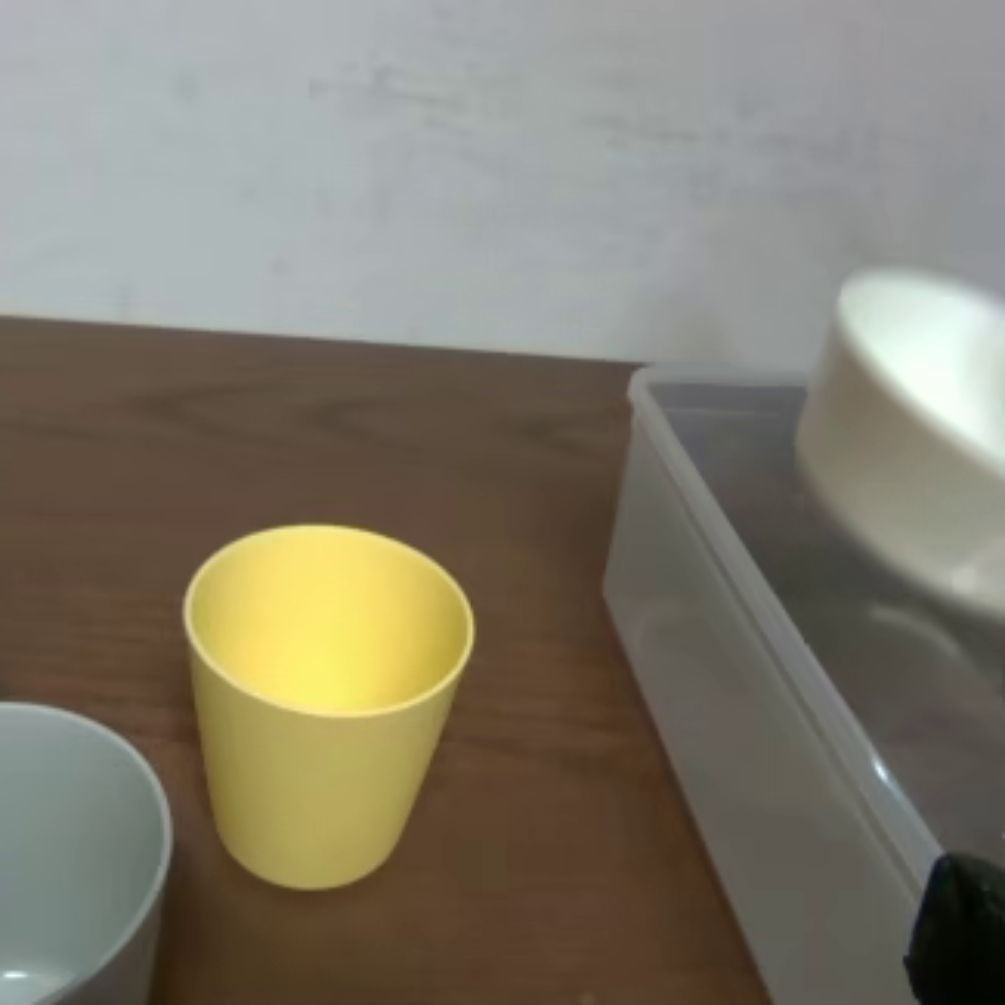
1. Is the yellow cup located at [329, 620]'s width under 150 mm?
yes
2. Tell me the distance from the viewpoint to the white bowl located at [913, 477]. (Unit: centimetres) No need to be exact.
From where the picture was taken, the white bowl located at [913, 477] is about 27 cm away.
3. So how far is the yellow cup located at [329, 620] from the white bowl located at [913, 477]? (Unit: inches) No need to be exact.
Measured point to point, the yellow cup located at [329, 620] and the white bowl located at [913, 477] are 7 in apart.
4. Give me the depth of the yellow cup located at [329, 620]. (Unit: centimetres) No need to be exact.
The distance from the camera to the yellow cup located at [329, 620] is 30 cm.
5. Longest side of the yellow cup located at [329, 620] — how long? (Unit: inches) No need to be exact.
At full length, the yellow cup located at [329, 620] measures close to 4 in.
